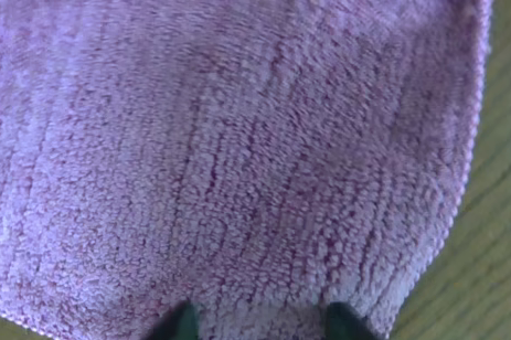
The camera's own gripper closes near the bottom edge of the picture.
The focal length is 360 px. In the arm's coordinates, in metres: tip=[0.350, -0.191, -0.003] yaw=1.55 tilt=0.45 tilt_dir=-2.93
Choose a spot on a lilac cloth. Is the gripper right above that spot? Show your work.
Lilac cloth: at (174, 150)
Spot straight below the gripper: (256, 325)
Error right in the picture ≈ -0.023 m
Error up in the picture ≈ 0.048 m
Picture right, in the arm's axes = (cos(yaw), sin(yaw)) = (cos(1.55), sin(1.55)) = (0.021, 1.000)
Picture up, in the arm's axes = (-sin(yaw), cos(yaw)) = (-1.000, 0.021)
Move = error right × picture right + error up × picture up = -0.023 × (0.021, 1.000) + 0.048 × (-1.000, 0.021) = (-0.048, -0.022) m
Target = tip + move = (0.350, -0.191) + (-0.048, -0.022) = (0.302, -0.213) m
Distance to move = √((-0.048)² + (-0.022)²) = 0.053 m
Lined up (within 0.02 m)? 0.053 ≥ 0.02, so no
